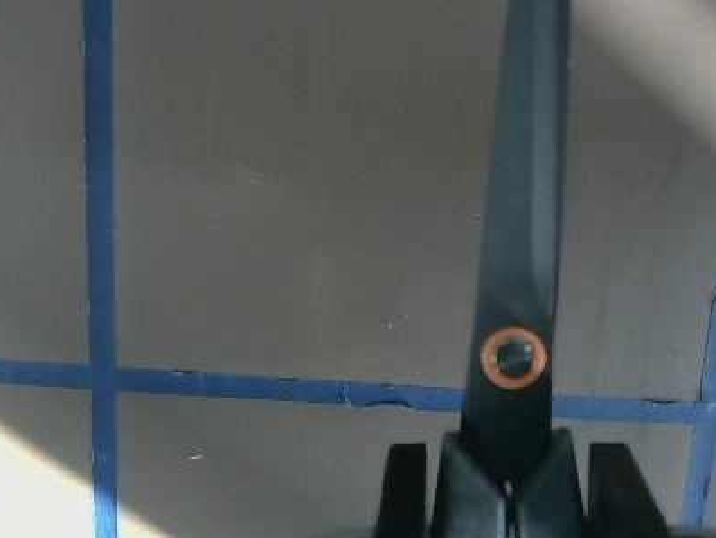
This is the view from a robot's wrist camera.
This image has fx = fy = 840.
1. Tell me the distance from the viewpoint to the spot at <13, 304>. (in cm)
32.0 cm
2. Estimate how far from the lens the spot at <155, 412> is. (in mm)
328 mm
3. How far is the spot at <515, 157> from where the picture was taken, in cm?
13.4 cm
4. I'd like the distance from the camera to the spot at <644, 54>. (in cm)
28.9 cm
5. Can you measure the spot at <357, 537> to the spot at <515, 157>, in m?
0.064 m
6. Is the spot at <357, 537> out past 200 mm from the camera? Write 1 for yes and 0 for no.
0
